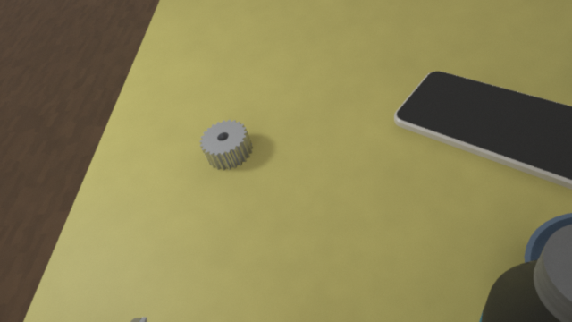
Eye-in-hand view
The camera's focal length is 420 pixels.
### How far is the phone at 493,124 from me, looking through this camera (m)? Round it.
0.33 m

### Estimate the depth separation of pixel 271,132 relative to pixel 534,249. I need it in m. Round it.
0.14 m

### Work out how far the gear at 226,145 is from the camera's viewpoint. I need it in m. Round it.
0.36 m

